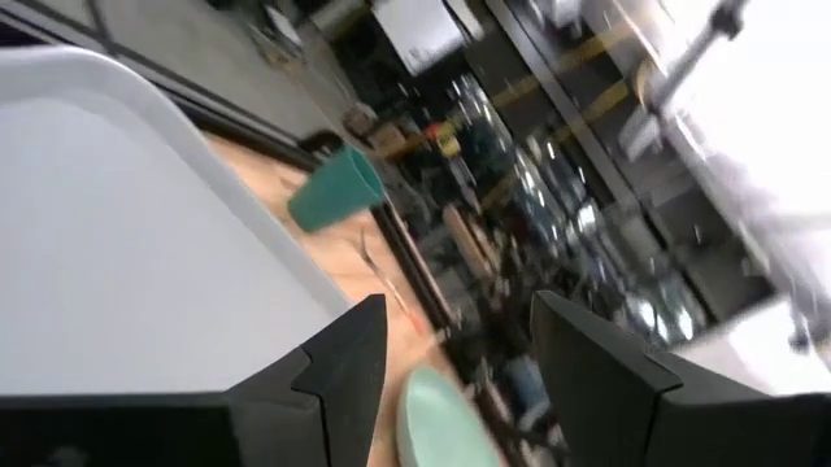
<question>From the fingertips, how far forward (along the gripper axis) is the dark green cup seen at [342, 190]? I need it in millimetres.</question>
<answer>378 mm.</answer>
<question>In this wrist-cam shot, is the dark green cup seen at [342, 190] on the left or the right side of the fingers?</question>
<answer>Left.</answer>
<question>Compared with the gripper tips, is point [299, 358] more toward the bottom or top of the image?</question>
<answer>Bottom.</answer>
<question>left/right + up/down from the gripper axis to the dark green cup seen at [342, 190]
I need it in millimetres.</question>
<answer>100 mm left; 58 mm down.</answer>
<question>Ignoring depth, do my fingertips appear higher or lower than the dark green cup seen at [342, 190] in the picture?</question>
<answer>Lower.</answer>
